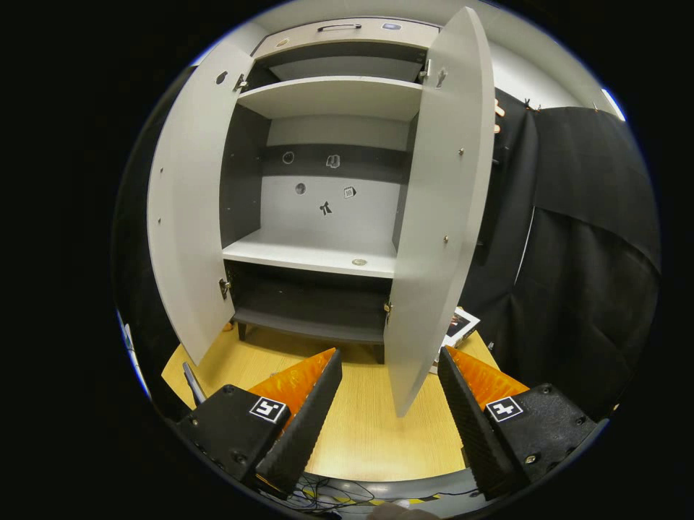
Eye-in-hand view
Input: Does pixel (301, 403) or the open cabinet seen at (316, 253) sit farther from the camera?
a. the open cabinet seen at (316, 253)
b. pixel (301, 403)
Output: a
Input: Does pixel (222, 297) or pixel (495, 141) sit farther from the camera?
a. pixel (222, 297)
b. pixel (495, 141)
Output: b
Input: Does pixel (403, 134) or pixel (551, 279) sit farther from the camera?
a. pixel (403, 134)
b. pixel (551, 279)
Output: b
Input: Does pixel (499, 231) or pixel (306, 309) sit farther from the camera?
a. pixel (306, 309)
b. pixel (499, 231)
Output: b
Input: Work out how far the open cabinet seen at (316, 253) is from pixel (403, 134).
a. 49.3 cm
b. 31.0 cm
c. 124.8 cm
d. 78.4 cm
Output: a
